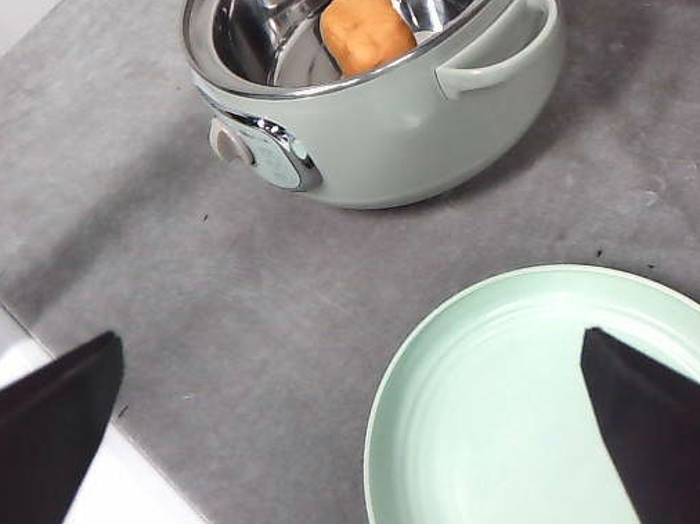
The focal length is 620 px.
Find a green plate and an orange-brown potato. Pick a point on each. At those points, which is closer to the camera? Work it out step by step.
Green plate: at (483, 443), depth ≈ 32.8 cm
Orange-brown potato: at (363, 29), depth ≈ 41.2 cm
Depths: 32.8 < 41.2
Closer to the camera: green plate
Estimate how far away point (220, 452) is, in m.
0.39
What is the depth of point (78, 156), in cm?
62.3
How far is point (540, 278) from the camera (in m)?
0.35
